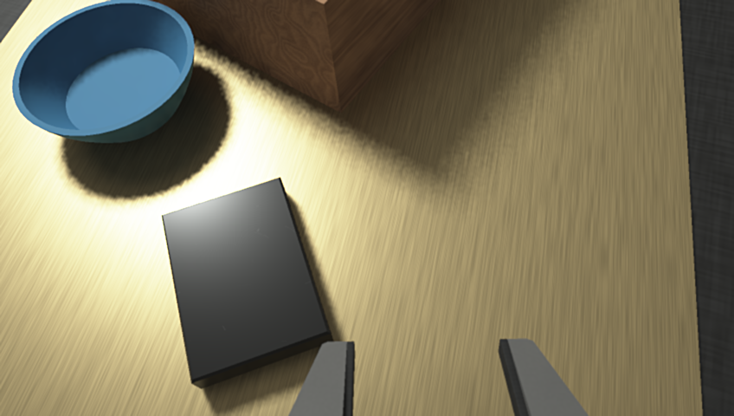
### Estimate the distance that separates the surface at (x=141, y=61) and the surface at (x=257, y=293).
approx. 11.9cm

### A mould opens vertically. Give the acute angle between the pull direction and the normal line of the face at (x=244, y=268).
approx. 0°

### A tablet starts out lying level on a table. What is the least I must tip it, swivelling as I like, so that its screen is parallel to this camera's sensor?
approx. 29°

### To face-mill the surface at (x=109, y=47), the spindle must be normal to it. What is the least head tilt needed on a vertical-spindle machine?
approx. 56°

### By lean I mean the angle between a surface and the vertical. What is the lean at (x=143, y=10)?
approx. 20°

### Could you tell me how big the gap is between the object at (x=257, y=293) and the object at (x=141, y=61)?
approx. 3.4cm

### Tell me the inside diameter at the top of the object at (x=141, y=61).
approx. 6.3cm

